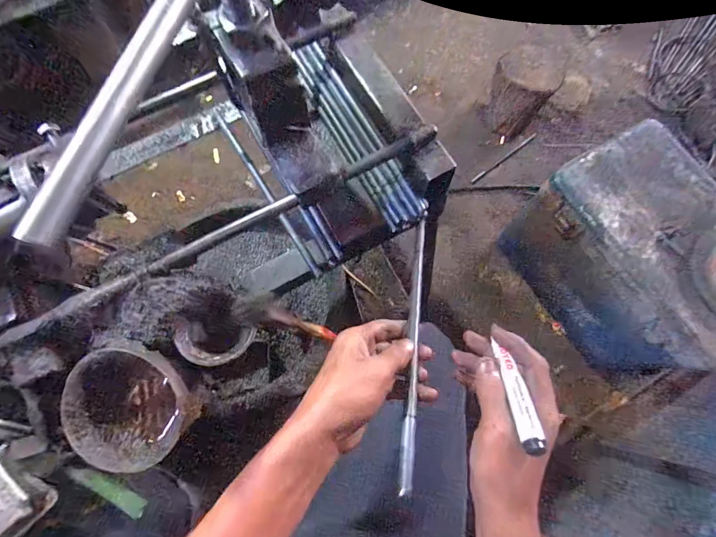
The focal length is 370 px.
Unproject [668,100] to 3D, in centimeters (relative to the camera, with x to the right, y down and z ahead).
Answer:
(109.7, -59.2, 130.5)

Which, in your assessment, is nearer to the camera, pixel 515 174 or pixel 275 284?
pixel 275 284

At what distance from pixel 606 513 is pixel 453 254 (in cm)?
70.6

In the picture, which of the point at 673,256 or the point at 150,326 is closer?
the point at 150,326

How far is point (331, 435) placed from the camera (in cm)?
28.0

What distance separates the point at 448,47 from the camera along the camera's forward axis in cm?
141.7

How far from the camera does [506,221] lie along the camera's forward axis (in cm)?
114.5

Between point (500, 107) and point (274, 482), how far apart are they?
4.197 ft

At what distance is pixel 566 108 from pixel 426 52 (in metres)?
0.54

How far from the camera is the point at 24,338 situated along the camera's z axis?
0.38 meters

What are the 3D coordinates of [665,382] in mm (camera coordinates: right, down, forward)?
(740, 274, 889)

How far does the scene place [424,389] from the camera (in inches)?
12.86

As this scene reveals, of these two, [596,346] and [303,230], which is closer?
[303,230]

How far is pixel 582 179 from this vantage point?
816 millimetres

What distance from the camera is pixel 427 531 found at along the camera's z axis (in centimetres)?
38.1

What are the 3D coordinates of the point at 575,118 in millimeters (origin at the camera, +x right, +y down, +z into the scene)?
(778, -538, 1325)

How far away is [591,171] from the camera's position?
81.9 cm

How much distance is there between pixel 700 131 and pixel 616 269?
37.56 inches

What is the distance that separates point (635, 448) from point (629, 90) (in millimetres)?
1225

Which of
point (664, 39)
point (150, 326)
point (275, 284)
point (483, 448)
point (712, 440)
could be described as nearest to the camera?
point (483, 448)

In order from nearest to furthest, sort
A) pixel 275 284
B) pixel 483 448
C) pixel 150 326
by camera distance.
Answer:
pixel 483 448
pixel 150 326
pixel 275 284

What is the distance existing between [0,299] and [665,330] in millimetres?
1062

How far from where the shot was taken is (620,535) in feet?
2.02
